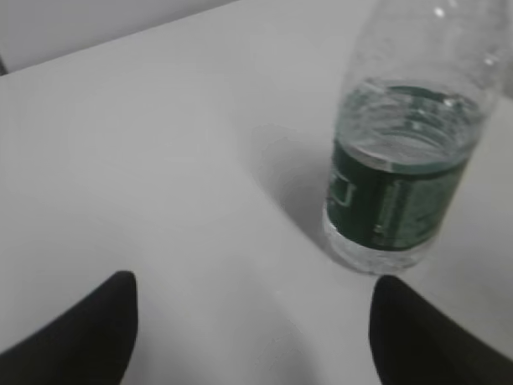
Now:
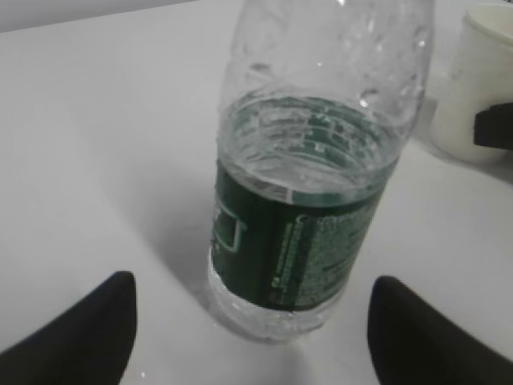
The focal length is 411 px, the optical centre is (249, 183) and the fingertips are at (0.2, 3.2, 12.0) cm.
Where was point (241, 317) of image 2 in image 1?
[350, 255]
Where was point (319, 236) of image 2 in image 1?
[413, 195]
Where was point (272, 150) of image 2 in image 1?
[378, 130]
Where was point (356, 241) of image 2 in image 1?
[445, 199]
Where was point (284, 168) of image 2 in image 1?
[386, 143]
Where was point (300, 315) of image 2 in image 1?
[397, 254]
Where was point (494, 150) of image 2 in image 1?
out of view
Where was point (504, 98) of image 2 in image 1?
out of view
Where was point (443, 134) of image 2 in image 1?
out of view
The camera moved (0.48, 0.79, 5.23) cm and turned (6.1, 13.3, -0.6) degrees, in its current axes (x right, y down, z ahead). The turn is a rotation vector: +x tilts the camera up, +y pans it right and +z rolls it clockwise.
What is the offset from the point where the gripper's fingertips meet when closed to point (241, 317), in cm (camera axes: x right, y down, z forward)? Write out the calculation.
In image 1: (350, 255)
Lens distortion: small
Corrected for the turn = (350, 255) rotated by (-6.1, -13.3, 0.6) degrees = (253, 299)
Parallax in y = 299 - 317 = -18 px
Pixels from centre = 299 - 183 = 116 px
Depth = (focal length × move down - pixels from centre × move ahead) / parallax = (411 × 0.79 - 116 × 5.23) / (-18) = (324.69 - 606.68) / (-18) = -281.99 / (-18) = 15.7 cm
Right of the camera = (x - centre x) × depth / focal length = (241 - 249) × 15.7 / 411 = -0.3 cm
Down from the camera = (y - centre y) × depth / focal length = (317 - 183) × 15.7 / 411 = 5.1 cm
From the fingertips = (right, down, depth) - fingertips = (-0.3, 5.1, 15.7) - (0.2, 3.2, 12.0) = (-0.5, 1.9, 3.7) cm
If I closed now, would that point be between the fingertips? no
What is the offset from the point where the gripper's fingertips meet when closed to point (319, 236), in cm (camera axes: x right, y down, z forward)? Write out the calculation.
In image 1: (413, 195)
Lens distortion: small
Corrected for the turn = (413, 195) rotated by (-6.1, -13.3, 0.6) degrees = (311, 238)
Parallax in x = 311 - 319 = -8 px, too small to triangulate
Depth ≈ 12.6 cm
Right of the camera = (x - centre x) × depth / focal length = (319 - 249) × 12.6 / 411 = 2.1 cm
Down from the camera = (y - centre y) × depth / focal length = (236 - 183) × 12.6 / 411 = 1.6 cm
From the fingertips = (right, down, depth) - fingertips = (2.1, 1.6, 12.6) - (0.2, 3.2, 12.0) = (1.9, -1.6, 0.6) cm
If I closed now, would that point be between the fingertips? maybe
